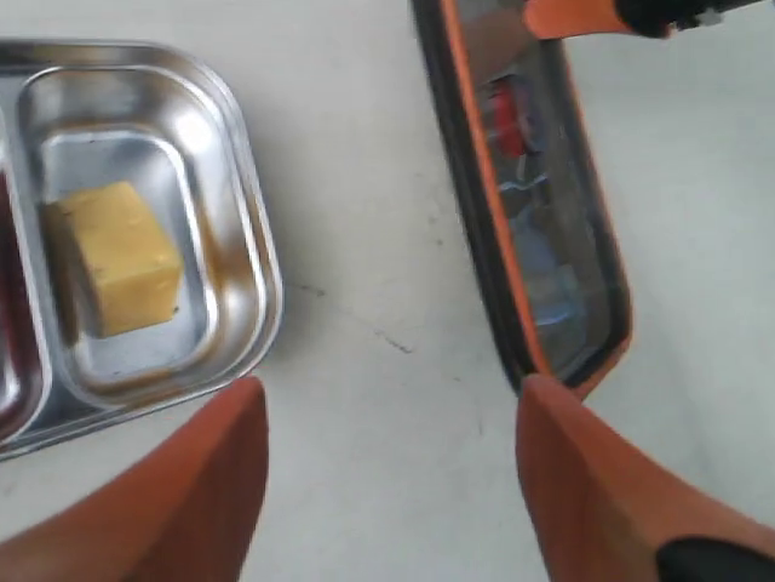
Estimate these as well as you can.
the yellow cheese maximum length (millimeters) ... 69
